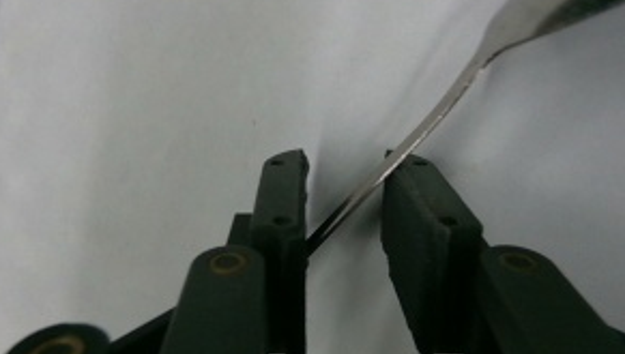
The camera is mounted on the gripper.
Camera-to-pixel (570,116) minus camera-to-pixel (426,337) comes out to 2.5 centimetres.
